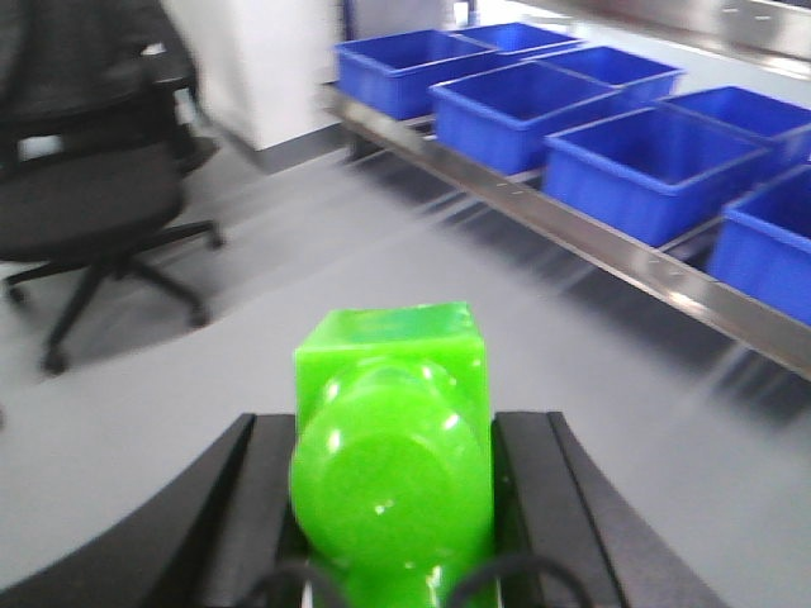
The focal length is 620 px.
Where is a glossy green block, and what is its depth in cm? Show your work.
Position in the image: (394, 367)
Edges: (292, 455), (492, 455)
Apparent size = 492 - 292 = 200 px
Physical size: about 3.0 cm
Distance from the camera = focal length * physical size / apparent size = 620 * 3.0 / 200 = 9.3 cm
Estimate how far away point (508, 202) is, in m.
1.644
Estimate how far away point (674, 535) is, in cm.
123.9
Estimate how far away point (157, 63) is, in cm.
161.2
